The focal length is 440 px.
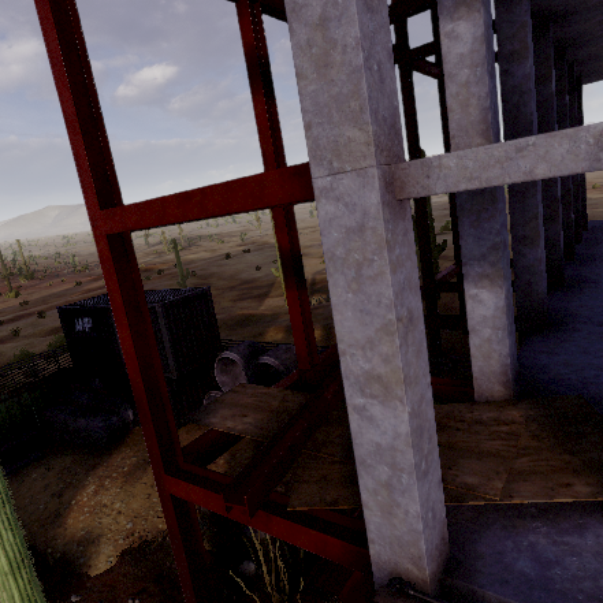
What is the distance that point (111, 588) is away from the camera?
10002 millimetres

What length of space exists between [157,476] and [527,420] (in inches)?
222

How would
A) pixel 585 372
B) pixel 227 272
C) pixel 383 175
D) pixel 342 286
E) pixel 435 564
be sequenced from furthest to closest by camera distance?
pixel 227 272 > pixel 585 372 > pixel 435 564 > pixel 342 286 > pixel 383 175

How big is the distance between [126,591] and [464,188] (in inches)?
434

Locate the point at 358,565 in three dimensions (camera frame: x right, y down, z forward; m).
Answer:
(0.62, 2.85, 4.83)

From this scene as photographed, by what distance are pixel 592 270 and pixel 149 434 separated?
49.5ft

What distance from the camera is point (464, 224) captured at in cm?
697

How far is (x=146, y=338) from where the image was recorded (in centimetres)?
663

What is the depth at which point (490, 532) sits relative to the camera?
4.87 meters

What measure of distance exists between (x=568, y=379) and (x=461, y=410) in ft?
7.81

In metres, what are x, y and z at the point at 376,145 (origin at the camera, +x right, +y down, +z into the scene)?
(0.59, -1.22, 3.37)

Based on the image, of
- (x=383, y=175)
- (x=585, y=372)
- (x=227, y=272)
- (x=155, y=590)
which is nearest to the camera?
(x=383, y=175)

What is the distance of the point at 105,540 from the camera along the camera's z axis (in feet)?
37.1

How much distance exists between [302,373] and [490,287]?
438 centimetres

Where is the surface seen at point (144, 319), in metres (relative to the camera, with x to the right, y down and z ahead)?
(-2.36, 0.26, 6.58)

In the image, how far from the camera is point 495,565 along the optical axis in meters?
4.47

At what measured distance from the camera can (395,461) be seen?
4.02 metres

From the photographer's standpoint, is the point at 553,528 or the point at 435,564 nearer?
the point at 435,564

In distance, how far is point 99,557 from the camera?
1089 centimetres

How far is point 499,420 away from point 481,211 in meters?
3.18

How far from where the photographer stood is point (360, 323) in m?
3.84

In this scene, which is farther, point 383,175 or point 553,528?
point 553,528

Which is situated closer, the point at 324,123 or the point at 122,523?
the point at 324,123
